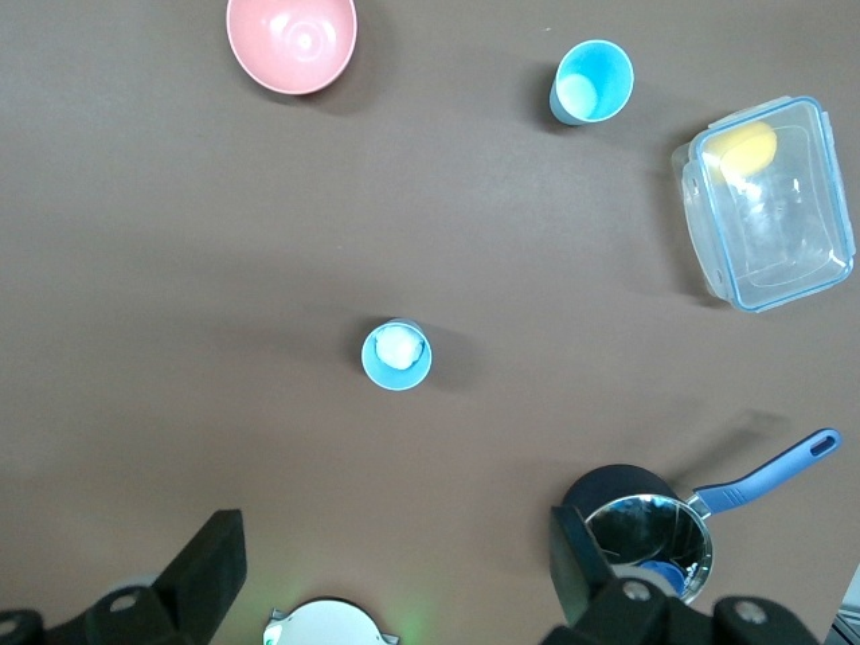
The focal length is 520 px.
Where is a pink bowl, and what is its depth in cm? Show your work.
Position in the image: (293, 46)
Endpoints: (231, 47), (354, 47)
Apparent size = 354 - 231 = 123 px
Real size ≈ 12.9 cm
Distance from the camera = focal length · real size / apparent size = 520 · 12.9 / 123 = 54.5 cm
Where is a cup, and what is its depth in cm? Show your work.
Position in the image: (593, 86)
Endpoints: (554, 82), (633, 82)
Apparent size = 633 - 554 = 79 px
Real size ≈ 8.8 cm
Distance from the camera = focal length · real size / apparent size = 520 · 8.8 / 79 = 57.9 cm
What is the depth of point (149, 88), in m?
0.589
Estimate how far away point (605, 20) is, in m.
0.563
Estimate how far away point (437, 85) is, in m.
0.582
